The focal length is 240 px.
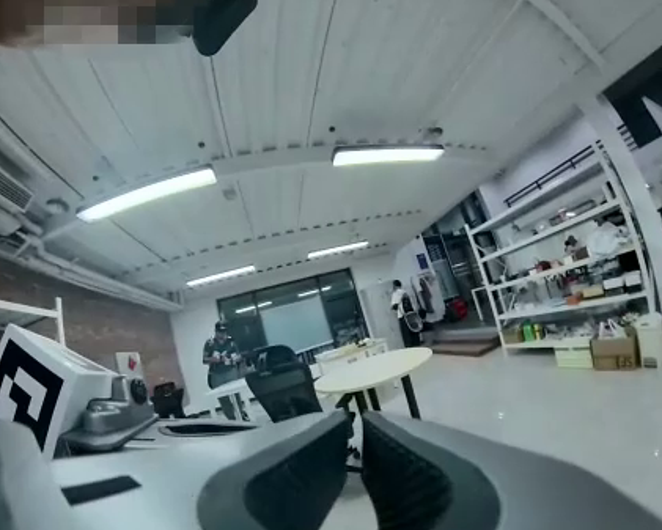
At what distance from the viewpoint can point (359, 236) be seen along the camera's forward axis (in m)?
5.134

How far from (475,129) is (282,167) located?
2.413 metres

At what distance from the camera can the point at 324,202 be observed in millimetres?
3522

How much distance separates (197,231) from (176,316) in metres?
3.049

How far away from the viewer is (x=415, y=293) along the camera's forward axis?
6.098m

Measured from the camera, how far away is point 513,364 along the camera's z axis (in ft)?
7.754

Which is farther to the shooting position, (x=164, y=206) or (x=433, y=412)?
(x=164, y=206)

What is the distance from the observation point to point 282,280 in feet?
18.557

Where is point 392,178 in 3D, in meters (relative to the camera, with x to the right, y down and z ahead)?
(0.877, -1.281, 3.332)

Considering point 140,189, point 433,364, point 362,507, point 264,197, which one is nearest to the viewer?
point 362,507

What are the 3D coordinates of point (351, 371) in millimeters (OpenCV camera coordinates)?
(167, 909, 1871)

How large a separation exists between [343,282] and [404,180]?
311.8 centimetres

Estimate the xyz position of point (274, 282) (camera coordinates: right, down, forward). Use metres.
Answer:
(-1.365, 0.402, 5.626)

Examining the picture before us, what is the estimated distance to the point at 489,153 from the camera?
2.944 metres

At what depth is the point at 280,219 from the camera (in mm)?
3606

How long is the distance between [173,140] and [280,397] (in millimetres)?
2167

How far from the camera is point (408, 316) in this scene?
4716 mm

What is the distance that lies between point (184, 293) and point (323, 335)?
344.8 cm

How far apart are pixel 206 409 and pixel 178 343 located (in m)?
1.663

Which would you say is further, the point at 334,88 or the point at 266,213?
the point at 266,213

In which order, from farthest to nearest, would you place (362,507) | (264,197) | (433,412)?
(264,197) > (433,412) > (362,507)

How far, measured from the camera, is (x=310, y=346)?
5366 millimetres

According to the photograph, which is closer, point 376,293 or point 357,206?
point 357,206
